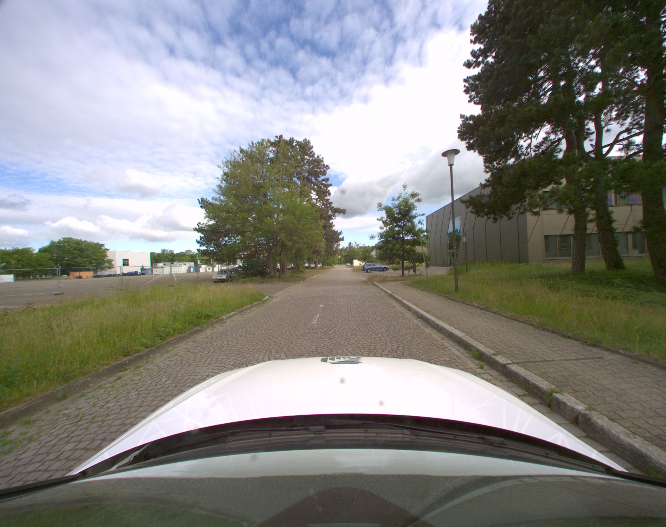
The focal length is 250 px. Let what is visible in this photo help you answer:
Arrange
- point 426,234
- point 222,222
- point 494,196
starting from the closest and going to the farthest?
point 494,196 < point 426,234 < point 222,222

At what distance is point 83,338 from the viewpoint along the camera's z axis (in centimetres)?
466

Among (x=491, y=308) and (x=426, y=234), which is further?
(x=426, y=234)

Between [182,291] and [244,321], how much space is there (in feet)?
13.0

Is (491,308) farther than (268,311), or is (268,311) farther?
(268,311)

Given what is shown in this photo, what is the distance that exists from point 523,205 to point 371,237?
1269 cm

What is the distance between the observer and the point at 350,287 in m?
16.1

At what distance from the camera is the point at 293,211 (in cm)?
2382

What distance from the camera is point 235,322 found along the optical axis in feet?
24.6

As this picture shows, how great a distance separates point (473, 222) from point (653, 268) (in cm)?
2253

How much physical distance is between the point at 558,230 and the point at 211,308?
28.7 m

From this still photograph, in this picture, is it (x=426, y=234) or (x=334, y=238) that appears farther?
(x=334, y=238)

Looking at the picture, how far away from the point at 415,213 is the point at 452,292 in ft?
41.1

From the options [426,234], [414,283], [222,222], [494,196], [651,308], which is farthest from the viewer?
[222,222]

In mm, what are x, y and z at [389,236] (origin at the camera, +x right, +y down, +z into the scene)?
(4086, -1975, 19668)

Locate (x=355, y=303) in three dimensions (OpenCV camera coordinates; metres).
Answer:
(0.69, 1.59, 9.64)

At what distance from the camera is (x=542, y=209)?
28.9ft

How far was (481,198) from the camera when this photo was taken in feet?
40.4

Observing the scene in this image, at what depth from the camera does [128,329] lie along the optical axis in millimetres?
5370

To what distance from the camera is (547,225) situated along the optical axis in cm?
2281

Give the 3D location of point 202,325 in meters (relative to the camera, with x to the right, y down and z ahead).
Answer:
(-3.76, 1.74, 6.95)

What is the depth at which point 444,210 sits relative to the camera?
41.2 meters

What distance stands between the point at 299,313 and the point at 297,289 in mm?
8534
